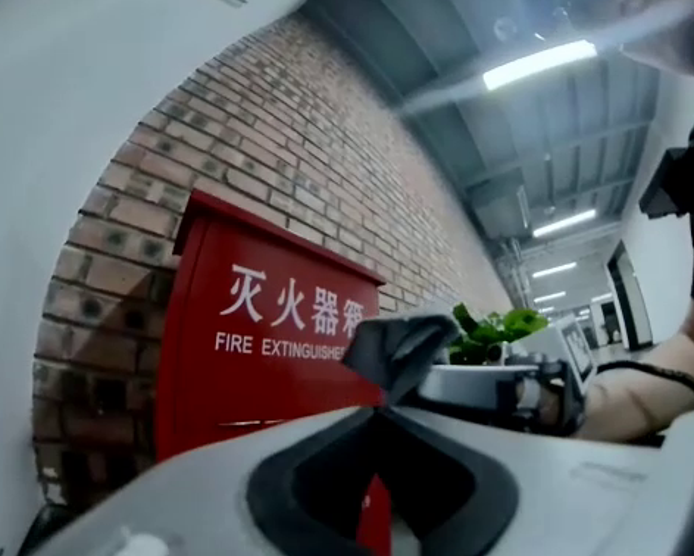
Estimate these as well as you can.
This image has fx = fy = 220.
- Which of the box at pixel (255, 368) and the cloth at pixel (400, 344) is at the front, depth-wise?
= cloth
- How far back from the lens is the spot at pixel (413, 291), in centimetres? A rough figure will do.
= 98
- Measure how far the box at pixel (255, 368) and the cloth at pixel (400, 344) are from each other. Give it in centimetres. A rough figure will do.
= 18
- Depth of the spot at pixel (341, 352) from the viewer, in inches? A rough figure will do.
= 13
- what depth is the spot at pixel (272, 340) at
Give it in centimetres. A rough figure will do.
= 25
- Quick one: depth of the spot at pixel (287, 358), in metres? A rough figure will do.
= 0.26
